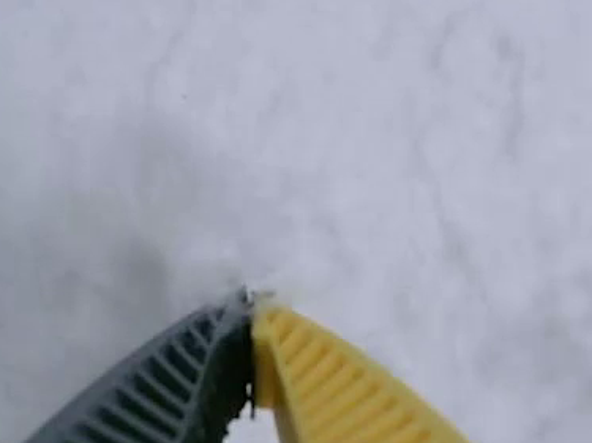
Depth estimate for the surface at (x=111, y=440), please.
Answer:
Roughly 9.2 centimetres from the viewpoint.
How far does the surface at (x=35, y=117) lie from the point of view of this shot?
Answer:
That's 15.5 centimetres.
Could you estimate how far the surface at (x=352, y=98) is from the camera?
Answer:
It's roughly 15.4 centimetres from the lens.
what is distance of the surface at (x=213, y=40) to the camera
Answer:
Somewhere near 15.5 centimetres.
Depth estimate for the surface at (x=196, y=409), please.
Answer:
It's roughly 10.1 centimetres from the lens.
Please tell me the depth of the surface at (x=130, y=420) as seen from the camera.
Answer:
Somewhere near 9.6 centimetres.
